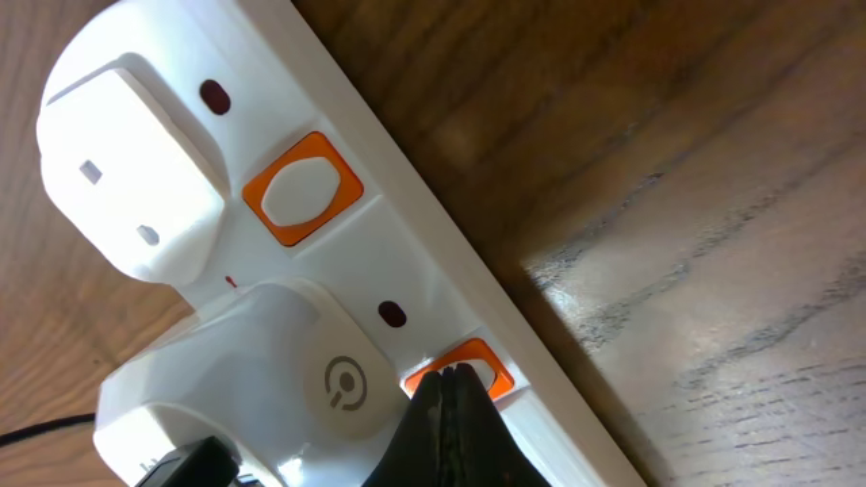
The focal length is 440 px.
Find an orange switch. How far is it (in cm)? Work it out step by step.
Position in the image: (307, 187)
Edge pixels: (278, 160), (327, 221)
Apparent span = √((327 − 278)² + (221 − 160)²) = 78 px
True span ≈ 1.5 cm
Depth = focal length × true span ÷ apparent span = 440 × 1.5 ÷ 78 = 8.5 cm
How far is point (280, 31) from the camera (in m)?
0.083
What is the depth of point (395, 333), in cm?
9.4
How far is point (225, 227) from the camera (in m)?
0.094
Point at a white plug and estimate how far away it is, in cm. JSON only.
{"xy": [130, 188], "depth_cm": 9.4}
